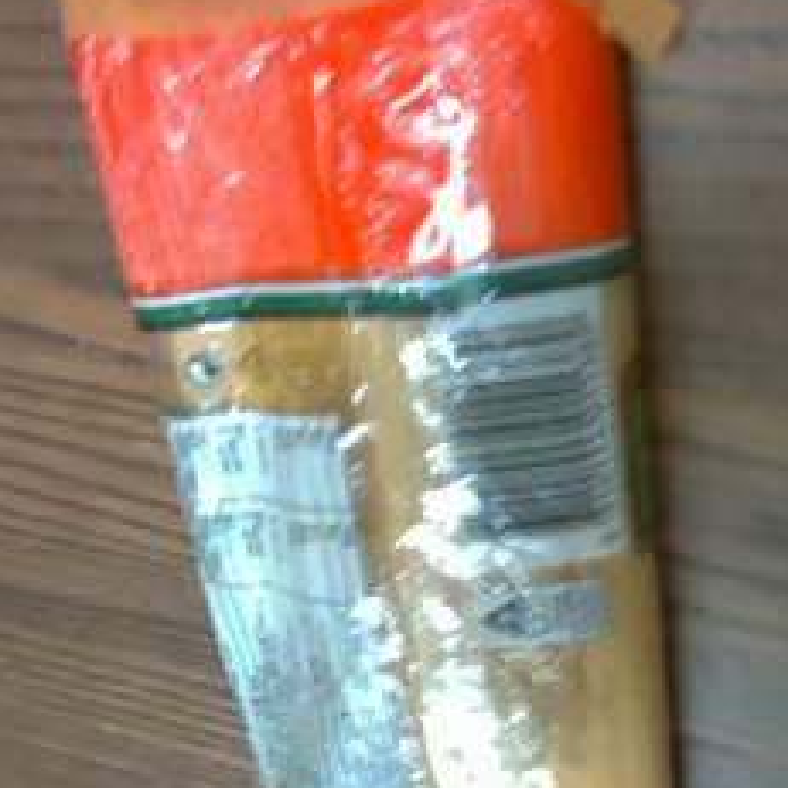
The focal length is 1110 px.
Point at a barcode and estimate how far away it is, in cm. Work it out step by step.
Location: (527, 390)
Edge pixels: (514, 300), (545, 561)
Span in pixels = sqrt((545 - 514)^2 + (561 - 300)^2) = 263 px
Real span ≈ 4.1 cm
Distance = focal length * real span / span in pixels = 1110 * 4.1 / 263 = 17.3 cm
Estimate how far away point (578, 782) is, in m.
0.195
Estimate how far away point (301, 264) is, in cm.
16.3
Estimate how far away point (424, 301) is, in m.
0.162
